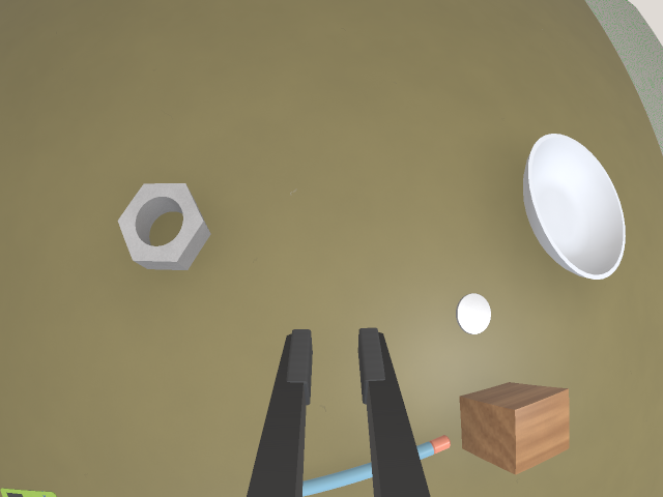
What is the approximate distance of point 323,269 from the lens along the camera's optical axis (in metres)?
0.173

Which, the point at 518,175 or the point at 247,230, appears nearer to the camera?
the point at 247,230

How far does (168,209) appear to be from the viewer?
164mm

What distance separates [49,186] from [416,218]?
8.85 inches

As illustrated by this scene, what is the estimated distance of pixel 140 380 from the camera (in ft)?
0.469

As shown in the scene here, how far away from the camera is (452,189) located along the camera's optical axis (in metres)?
0.198

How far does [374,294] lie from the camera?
17.3 centimetres

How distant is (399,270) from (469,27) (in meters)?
0.245

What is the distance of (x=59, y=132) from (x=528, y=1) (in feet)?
1.659

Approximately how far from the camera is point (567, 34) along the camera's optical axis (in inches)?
11.63

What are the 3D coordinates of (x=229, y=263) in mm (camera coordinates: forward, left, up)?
(166, 51, -8)

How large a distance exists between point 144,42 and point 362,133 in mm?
176

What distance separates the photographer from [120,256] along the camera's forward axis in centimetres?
15.6

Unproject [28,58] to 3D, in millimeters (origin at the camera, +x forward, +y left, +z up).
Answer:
(176, 258, 162)

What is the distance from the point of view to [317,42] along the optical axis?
0.699 ft

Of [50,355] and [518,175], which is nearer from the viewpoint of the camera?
[50,355]
